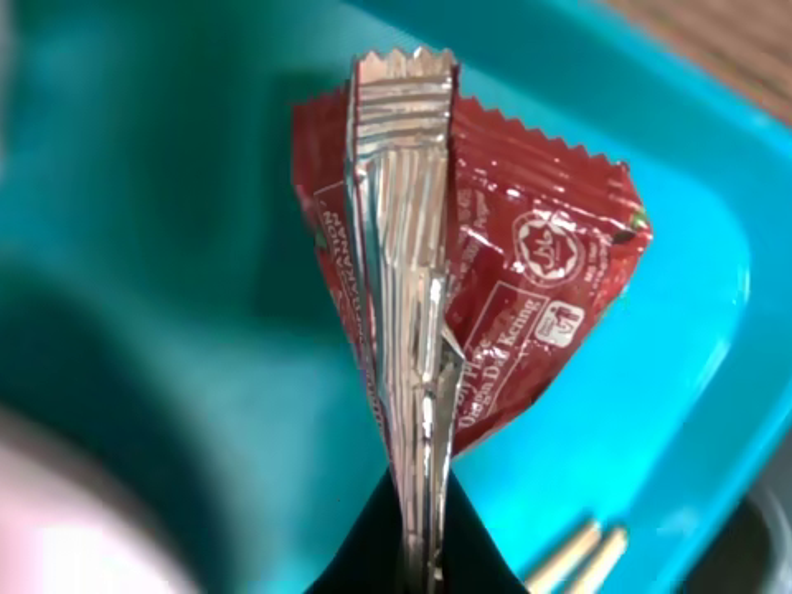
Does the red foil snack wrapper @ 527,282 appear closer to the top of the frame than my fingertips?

Yes.

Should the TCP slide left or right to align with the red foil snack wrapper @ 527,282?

Right.

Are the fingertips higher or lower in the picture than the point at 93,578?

Higher.

